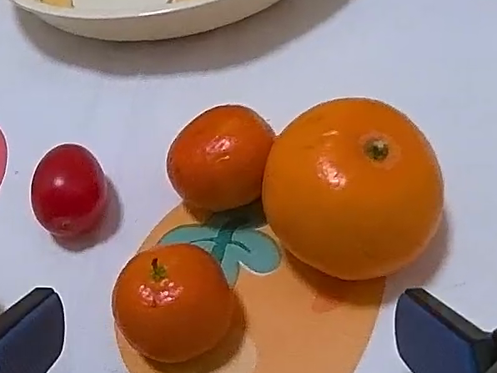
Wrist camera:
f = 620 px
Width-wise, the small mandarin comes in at 3.6 cm.
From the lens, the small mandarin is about 17.6 cm away.
